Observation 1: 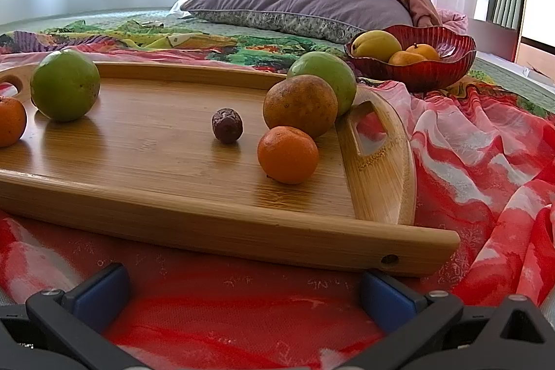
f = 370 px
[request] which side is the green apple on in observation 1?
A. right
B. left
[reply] B
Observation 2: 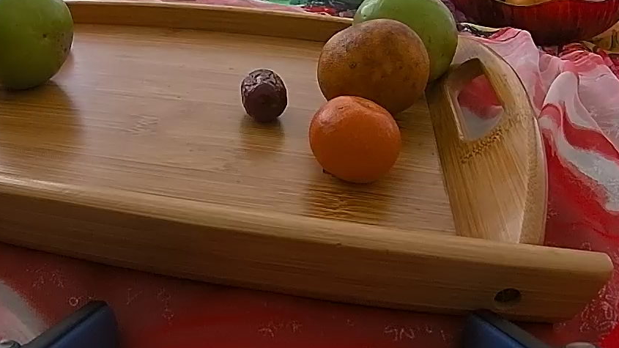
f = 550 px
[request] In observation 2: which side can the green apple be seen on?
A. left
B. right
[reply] A
